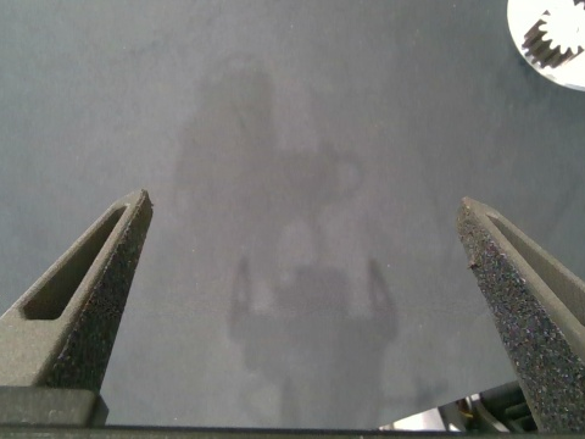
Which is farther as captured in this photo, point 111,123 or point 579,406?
point 111,123

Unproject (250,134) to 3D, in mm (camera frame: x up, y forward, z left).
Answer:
(74, 342, 37)

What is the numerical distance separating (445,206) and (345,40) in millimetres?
167

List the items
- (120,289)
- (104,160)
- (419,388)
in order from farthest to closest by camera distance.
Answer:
1. (104,160)
2. (419,388)
3. (120,289)

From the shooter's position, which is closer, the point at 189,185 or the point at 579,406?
the point at 579,406

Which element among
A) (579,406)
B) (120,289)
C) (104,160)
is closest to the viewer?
(579,406)

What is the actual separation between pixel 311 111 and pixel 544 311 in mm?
282

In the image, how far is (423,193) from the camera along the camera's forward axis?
335 millimetres

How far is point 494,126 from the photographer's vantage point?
33.9cm

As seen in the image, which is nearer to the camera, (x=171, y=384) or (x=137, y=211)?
(x=137, y=211)

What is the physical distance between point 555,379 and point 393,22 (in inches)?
13.22

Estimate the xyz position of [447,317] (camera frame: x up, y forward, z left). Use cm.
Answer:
(-7.9, 32.6, -12.5)

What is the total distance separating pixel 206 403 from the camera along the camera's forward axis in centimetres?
32.4

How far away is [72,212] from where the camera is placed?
0.34 metres

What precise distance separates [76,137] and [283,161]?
18.9cm

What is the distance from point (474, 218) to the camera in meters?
0.12

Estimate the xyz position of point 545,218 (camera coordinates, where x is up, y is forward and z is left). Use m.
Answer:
(0.000, 0.332, -0.205)

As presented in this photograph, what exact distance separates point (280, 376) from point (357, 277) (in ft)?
0.34

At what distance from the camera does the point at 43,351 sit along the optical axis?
6.8 cm

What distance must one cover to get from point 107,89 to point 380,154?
25.0 centimetres

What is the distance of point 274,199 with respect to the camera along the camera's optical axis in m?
0.34

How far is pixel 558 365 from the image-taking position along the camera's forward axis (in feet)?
0.27

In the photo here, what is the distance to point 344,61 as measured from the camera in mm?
346
